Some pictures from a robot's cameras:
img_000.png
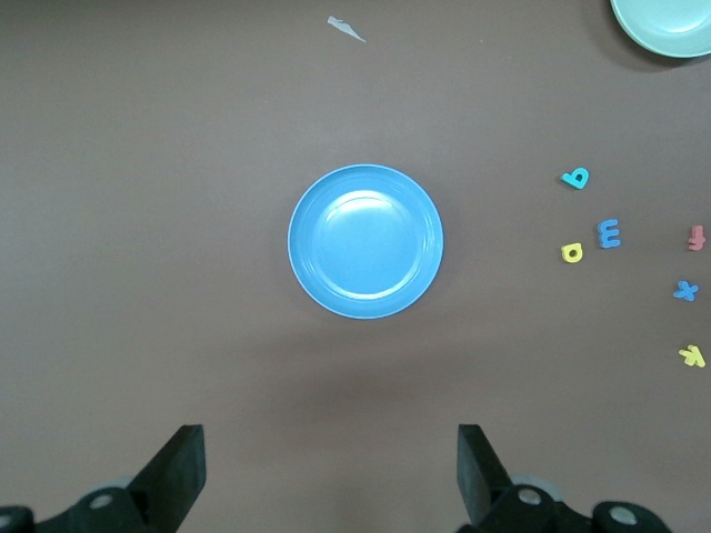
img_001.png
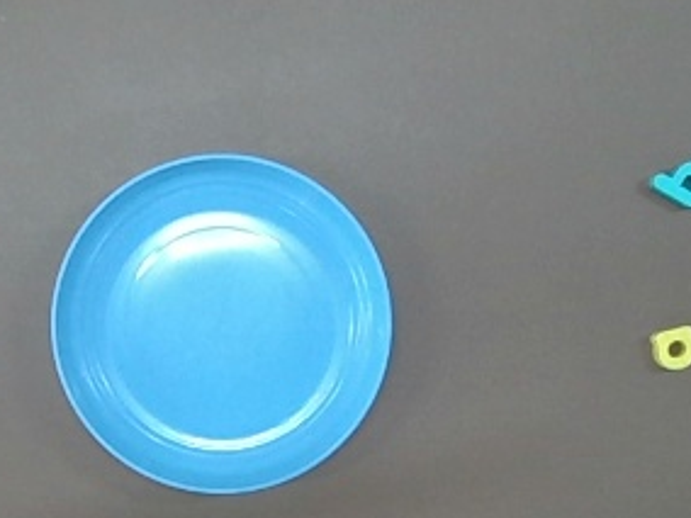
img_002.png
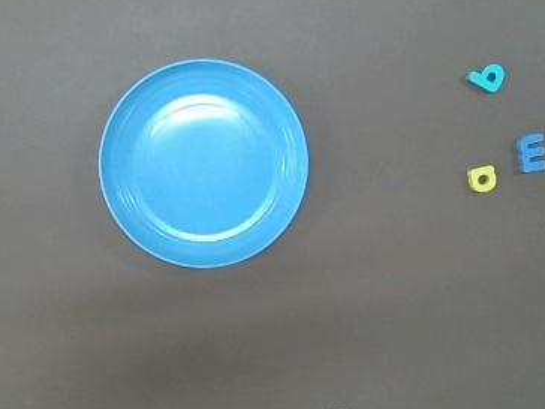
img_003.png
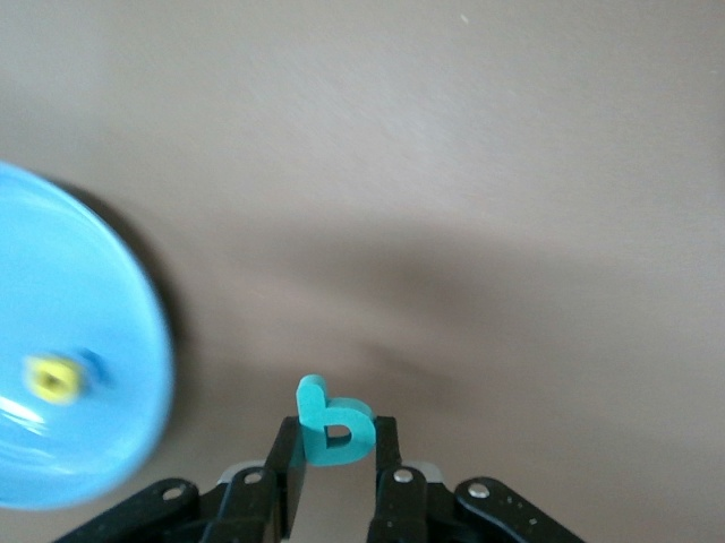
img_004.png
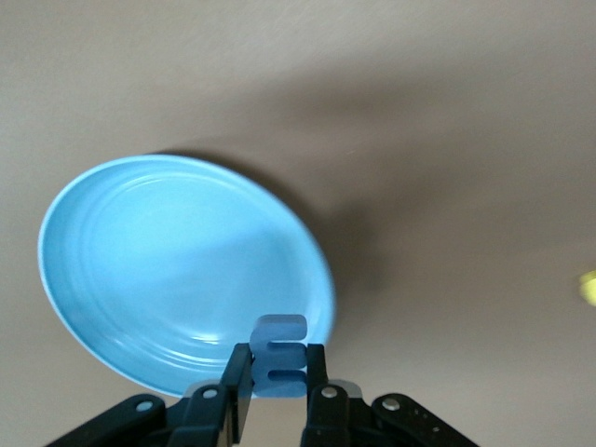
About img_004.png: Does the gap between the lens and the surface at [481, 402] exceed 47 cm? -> no
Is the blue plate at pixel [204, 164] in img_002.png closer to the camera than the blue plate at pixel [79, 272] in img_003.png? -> no
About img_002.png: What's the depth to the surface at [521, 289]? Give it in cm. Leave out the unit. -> 62.7
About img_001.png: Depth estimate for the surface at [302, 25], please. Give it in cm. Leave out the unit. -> 57.9
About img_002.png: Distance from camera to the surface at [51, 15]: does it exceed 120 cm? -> no
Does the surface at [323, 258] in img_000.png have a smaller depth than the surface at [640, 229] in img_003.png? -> no
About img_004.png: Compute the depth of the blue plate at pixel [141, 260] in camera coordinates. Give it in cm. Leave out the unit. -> 25.1
